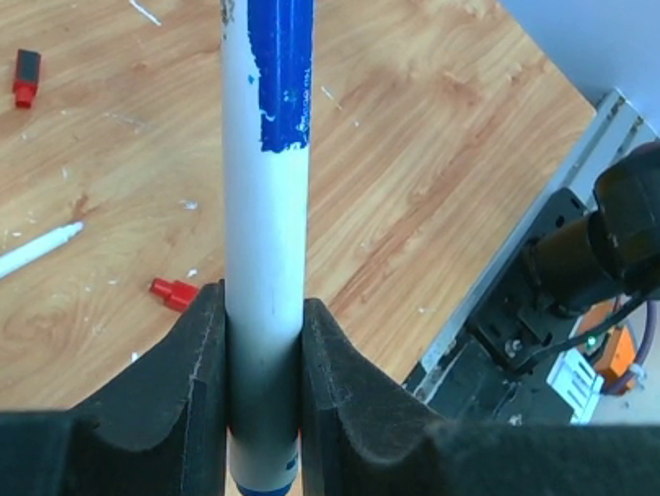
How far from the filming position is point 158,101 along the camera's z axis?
0.392m

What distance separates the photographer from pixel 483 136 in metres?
0.559

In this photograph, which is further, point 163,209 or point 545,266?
point 545,266

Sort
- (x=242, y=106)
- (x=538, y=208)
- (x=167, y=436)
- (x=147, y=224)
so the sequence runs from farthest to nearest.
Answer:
(x=538, y=208) > (x=147, y=224) > (x=242, y=106) > (x=167, y=436)

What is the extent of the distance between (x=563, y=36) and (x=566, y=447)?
0.759 metres

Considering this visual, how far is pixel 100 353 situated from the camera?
314 mm

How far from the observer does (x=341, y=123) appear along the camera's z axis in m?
0.472

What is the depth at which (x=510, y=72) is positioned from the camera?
0.626m

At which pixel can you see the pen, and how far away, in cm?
(268, 188), 10.3 cm

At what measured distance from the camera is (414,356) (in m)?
0.424

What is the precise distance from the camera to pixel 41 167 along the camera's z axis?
334mm

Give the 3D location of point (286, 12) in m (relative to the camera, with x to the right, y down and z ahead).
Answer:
(-0.006, -0.034, 0.092)

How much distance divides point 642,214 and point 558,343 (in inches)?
4.80

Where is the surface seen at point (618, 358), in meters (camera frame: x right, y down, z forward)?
(0.227, 0.087, 0.528)

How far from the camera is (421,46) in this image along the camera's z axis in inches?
22.24

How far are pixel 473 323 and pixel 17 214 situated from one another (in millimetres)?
305

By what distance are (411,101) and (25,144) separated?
30.9 cm
